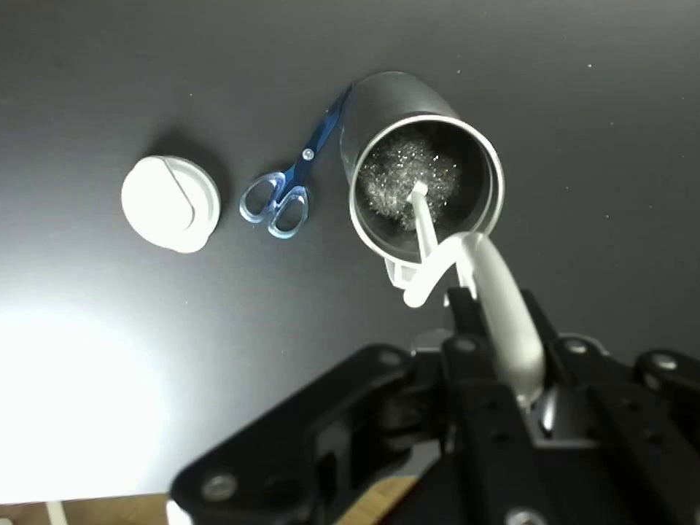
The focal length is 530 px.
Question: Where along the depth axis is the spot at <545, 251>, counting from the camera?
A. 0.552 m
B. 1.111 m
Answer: A.

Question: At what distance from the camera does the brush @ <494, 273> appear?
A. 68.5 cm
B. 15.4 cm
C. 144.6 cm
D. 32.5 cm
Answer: B.

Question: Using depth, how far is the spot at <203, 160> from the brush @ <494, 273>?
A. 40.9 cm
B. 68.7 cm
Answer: A.

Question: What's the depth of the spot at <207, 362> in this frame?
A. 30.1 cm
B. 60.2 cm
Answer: B.

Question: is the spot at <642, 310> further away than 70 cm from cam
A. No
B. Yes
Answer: A.

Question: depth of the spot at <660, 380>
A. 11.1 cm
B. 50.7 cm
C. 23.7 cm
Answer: A.

